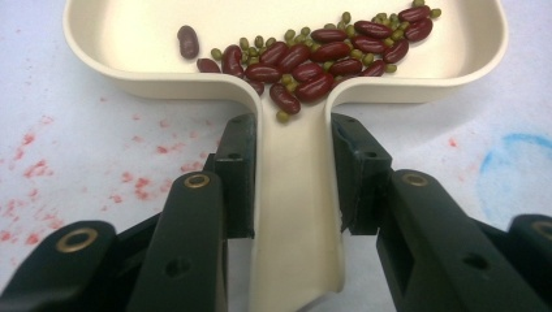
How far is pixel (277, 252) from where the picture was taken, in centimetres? 8.8
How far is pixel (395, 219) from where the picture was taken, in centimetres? 6.2
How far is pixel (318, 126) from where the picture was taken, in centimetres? 10.0
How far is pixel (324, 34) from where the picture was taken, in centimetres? 11.1
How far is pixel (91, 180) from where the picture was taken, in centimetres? 11.1
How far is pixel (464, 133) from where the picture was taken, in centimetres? 12.1
